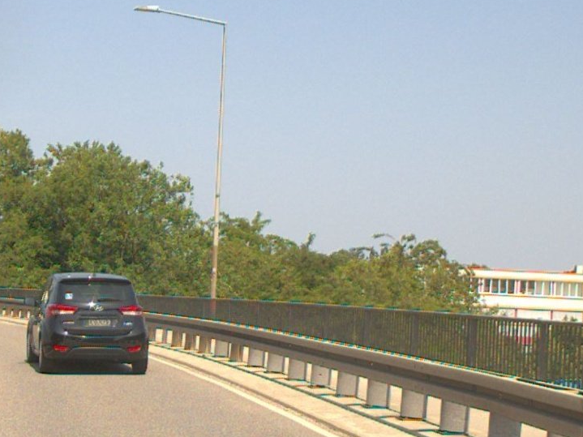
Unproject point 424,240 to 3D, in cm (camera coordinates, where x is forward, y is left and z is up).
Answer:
(7792, -773, -123)

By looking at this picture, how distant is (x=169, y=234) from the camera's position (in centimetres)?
6550

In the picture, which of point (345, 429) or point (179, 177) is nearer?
point (345, 429)

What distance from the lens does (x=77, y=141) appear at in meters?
76.8

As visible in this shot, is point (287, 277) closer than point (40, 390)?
No

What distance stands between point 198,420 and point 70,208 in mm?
50610

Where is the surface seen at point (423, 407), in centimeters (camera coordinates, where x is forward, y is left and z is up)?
(1403, -139, -191)

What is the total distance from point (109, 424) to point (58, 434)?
1.01 metres

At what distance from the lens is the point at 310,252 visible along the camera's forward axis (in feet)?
250

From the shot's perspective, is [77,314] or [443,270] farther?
[443,270]

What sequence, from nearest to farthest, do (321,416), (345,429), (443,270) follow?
(345,429) < (321,416) < (443,270)

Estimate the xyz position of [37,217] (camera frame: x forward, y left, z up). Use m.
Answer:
(69.27, 13.59, 0.07)

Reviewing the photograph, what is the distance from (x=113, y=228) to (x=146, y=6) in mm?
29316

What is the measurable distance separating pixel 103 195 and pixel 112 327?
48177 mm

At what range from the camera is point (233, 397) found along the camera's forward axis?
667 inches

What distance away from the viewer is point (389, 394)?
50.3 ft

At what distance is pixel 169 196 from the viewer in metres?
67.8

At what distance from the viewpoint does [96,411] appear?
49.2 ft

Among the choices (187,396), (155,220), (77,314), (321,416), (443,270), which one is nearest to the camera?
(321,416)

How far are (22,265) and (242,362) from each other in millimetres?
42318

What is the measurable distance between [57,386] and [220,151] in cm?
1916

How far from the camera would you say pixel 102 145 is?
74616mm

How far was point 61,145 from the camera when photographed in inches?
2941
